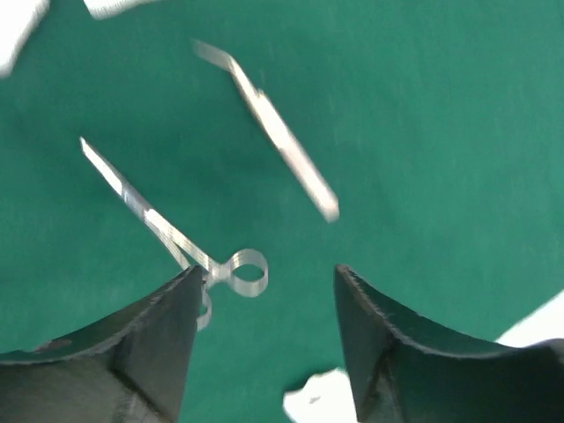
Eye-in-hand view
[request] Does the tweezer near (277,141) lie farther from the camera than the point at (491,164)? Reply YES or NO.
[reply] NO
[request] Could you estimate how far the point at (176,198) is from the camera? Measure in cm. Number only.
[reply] 18.1
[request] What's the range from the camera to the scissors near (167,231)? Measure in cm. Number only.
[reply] 18.8
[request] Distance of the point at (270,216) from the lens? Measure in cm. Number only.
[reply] 20.1
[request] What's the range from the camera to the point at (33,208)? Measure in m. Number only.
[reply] 0.164
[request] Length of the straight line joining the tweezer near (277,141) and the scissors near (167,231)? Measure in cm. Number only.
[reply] 7.7
